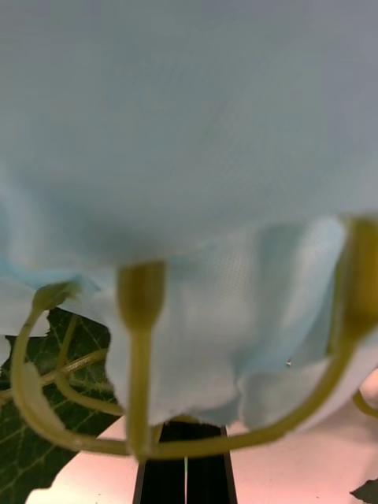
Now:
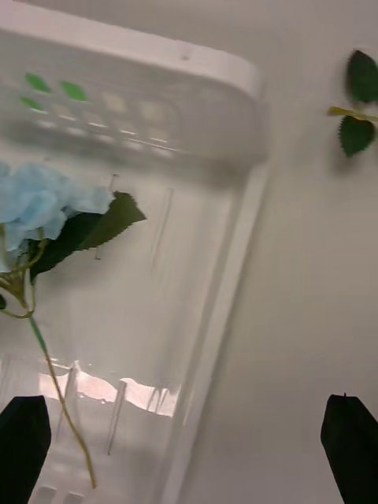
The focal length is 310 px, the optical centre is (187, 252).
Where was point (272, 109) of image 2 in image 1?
out of view
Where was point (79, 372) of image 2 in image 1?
out of view
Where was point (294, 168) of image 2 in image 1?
out of view
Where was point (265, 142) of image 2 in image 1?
out of view
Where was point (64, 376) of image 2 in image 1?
out of view
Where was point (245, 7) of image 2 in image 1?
out of view
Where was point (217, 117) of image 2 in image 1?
out of view
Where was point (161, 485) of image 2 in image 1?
out of view
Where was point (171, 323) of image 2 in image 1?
out of view
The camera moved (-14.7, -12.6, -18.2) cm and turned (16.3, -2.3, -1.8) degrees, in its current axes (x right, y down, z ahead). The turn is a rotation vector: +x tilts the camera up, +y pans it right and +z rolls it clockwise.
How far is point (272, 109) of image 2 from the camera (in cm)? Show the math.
Same point in image 1: out of view, so can't triangulate
Depth by eye ≈ 26.2 cm
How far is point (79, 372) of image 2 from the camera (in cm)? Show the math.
Same point in image 1: out of view, so can't triangulate
Depth by eye ≈ 27.7 cm
